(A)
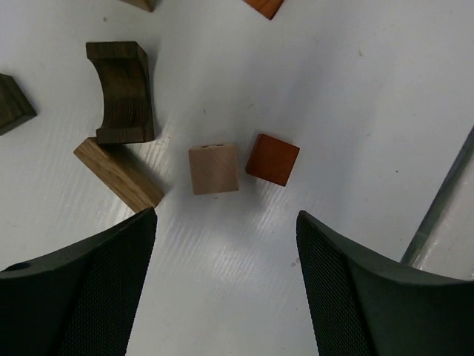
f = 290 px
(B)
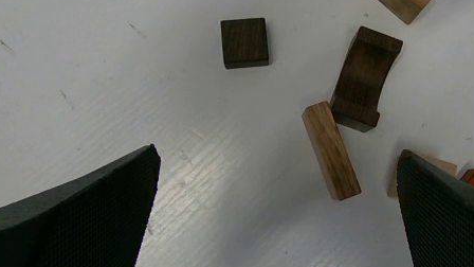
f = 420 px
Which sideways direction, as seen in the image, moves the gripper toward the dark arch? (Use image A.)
left
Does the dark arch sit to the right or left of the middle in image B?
right
